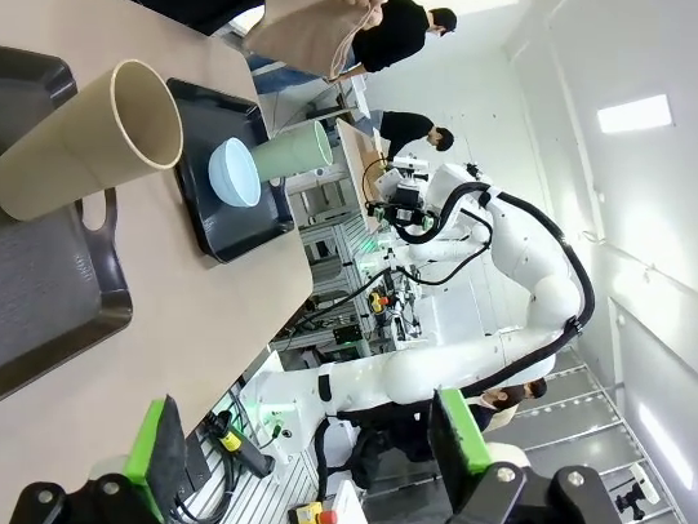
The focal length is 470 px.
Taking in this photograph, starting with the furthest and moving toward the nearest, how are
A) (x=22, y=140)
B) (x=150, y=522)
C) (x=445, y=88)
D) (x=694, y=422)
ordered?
(x=445, y=88) → (x=694, y=422) → (x=22, y=140) → (x=150, y=522)

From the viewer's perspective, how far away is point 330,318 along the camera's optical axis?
112.74 inches

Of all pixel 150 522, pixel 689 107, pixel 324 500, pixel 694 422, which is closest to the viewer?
pixel 150 522

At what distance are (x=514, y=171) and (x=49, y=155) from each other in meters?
5.13

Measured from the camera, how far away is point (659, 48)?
2.21m

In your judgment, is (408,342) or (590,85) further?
(590,85)

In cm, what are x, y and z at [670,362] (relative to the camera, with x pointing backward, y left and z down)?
(-296.3, -247.8, 76.2)

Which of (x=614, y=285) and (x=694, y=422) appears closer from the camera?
(x=694, y=422)

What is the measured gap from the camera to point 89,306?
406mm

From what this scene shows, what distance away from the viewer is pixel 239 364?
0.68 meters

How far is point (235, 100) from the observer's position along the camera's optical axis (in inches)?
33.47

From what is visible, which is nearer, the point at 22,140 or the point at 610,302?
the point at 22,140

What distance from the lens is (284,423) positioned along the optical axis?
97.0 cm

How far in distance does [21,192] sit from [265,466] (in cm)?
72.3

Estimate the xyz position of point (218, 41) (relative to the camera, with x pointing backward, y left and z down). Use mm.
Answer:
(-891, 274, -466)

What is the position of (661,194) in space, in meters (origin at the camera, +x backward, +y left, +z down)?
(-2.700, -2.143, -0.466)

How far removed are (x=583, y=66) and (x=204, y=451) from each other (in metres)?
3.88

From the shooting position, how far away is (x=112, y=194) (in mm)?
432

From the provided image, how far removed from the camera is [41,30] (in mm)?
391

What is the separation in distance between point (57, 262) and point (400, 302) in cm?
255.8

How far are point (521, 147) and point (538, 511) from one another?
17.260 ft

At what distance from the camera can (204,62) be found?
80.1 centimetres

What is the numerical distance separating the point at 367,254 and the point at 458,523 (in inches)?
102.88
